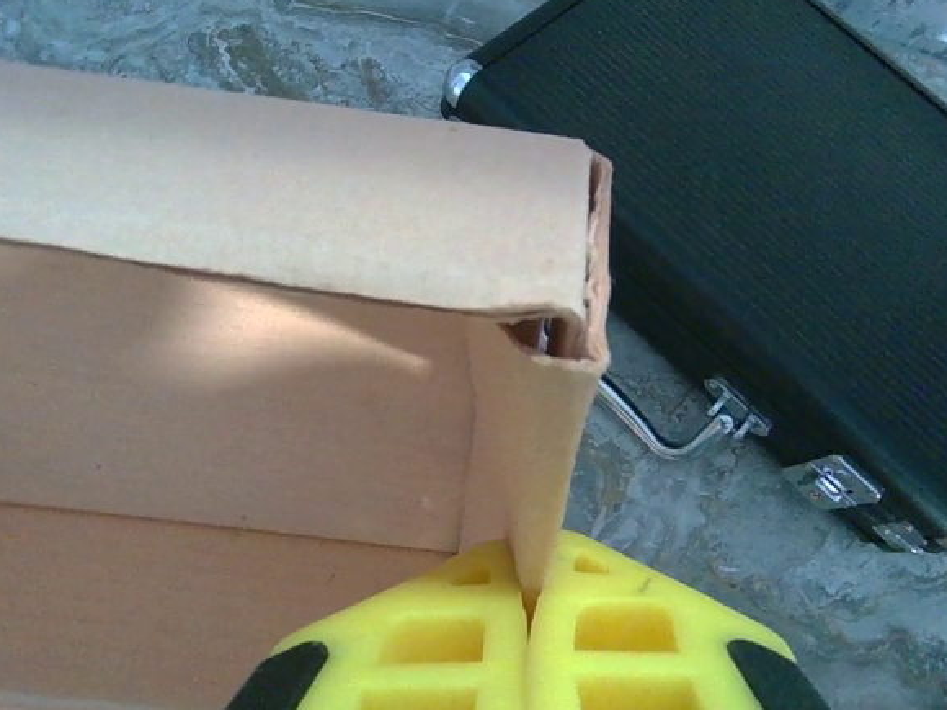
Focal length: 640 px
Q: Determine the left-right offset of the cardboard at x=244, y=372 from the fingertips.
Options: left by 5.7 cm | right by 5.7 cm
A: left by 5.7 cm
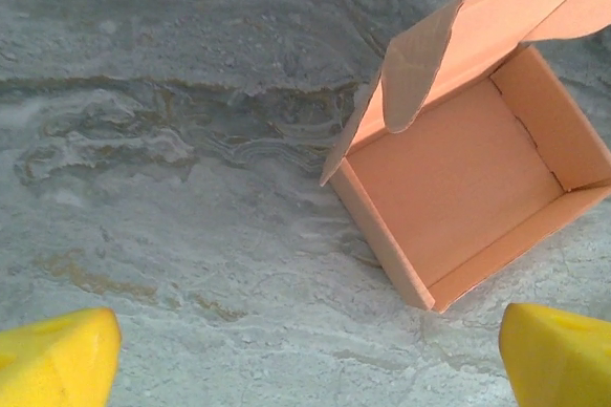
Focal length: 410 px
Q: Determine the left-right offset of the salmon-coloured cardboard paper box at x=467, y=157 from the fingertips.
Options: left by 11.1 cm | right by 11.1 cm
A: right by 11.1 cm
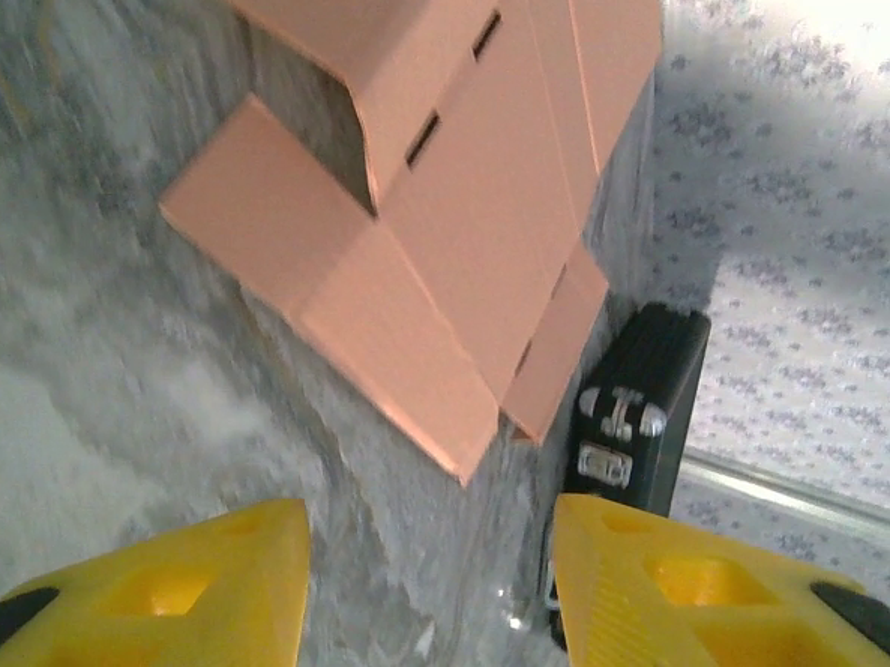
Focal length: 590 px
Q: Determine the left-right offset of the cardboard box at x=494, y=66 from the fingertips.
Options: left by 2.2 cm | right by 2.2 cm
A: right by 2.2 cm
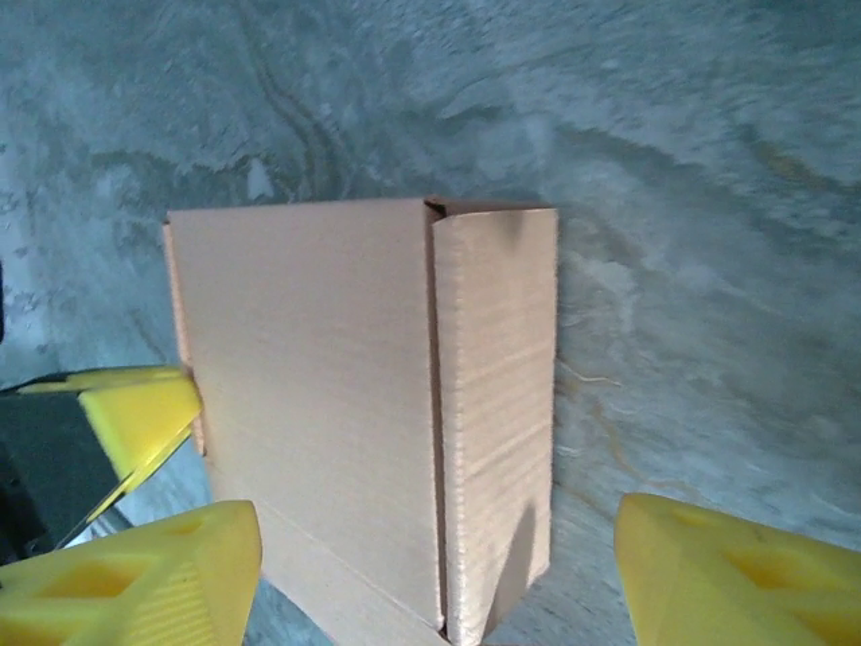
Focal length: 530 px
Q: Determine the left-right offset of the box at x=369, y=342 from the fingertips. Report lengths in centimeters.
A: Left by 1.6 cm
